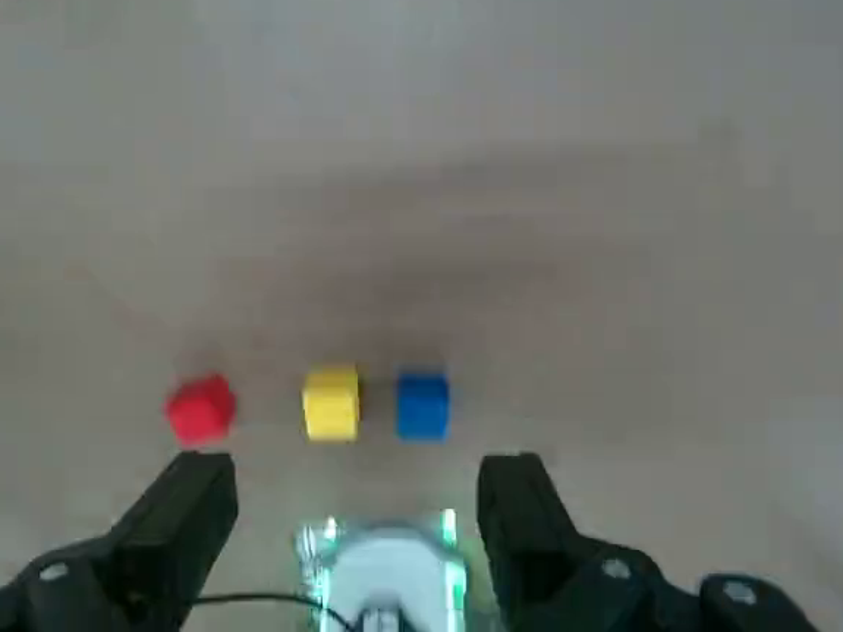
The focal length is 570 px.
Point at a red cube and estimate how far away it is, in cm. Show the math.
Location: (198, 411)
Edge pixels: (169, 420), (235, 401)
Size in pixels = √((235 − 169)² + (420 − 401)²) = 69 px
Physical size ≈ 6.7 cm
Distance = focal length × physical size / size in pixels = 570 × 6.7 / 69 = 55.3 cm
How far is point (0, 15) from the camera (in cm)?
47.4
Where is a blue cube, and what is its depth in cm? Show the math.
Location: (420, 390)
Edge pixels: (423, 373), (423, 439)
Size in pixels = 439 − 373 = 66 px
Physical size ≈ 6.6 cm
Distance = focal length × physical size / size in pixels = 570 × 6.6 / 66 = 57.0 cm
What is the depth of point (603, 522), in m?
0.67
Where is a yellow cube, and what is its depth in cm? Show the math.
Location: (332, 389)
Edge pixels: (331, 367), (331, 439)
Size in pixels = 439 − 367 = 72 px
Physical size ≈ 7.2 cm
Distance = focal length × physical size / size in pixels = 570 × 7.2 / 72 = 57.0 cm
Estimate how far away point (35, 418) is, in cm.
63.0
